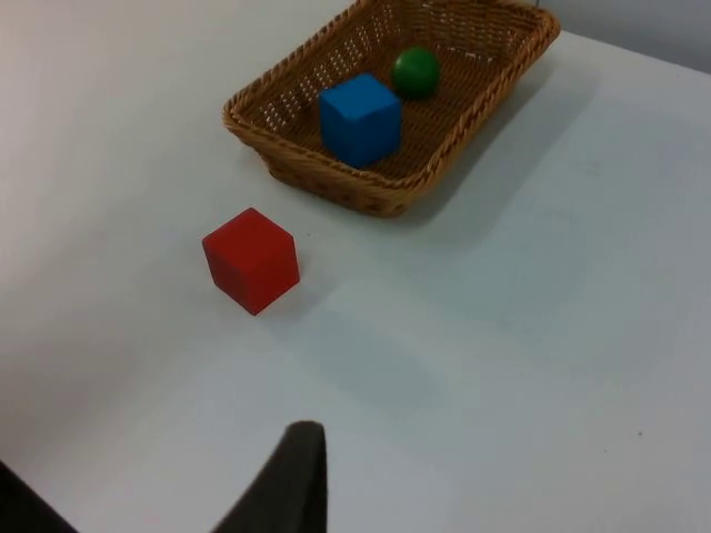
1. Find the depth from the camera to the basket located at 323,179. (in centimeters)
Roughly 53.2 cm.
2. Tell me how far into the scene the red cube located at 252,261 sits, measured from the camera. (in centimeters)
Roughly 47.1 cm.
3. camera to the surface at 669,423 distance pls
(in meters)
Roughly 0.429 m.
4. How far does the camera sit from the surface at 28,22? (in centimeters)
Roughly 80.3 cm.
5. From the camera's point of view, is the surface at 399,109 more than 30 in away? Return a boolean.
False
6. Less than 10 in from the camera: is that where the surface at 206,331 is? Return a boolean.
False
